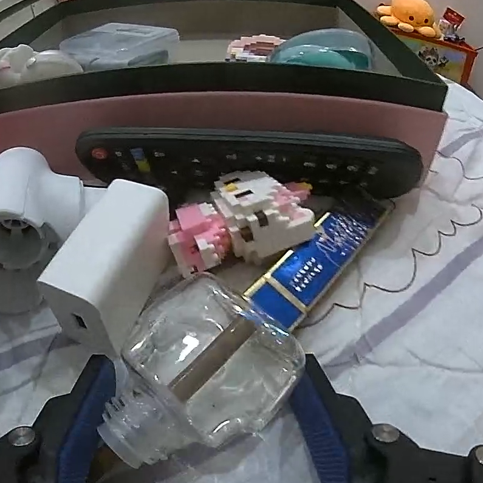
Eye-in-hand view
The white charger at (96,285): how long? 0.058 m
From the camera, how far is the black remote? 0.146 m
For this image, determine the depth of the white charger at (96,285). 0.105 m
